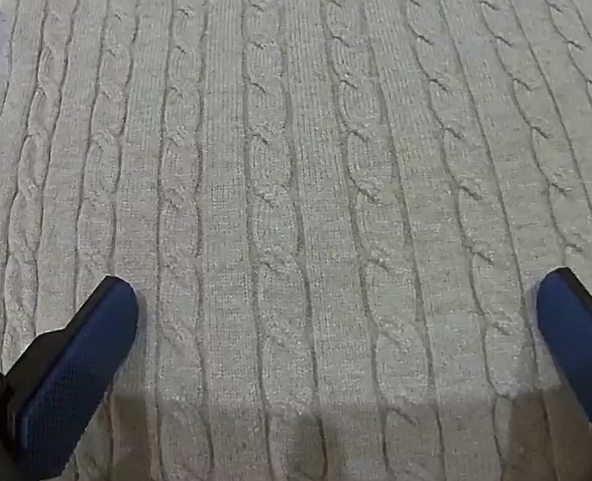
depth of the point at (253,213) (centimetres)	12.2
depth of the point at (401,170) (centimetres)	12.3
depth of the point at (242,443) (centimetres)	10.3
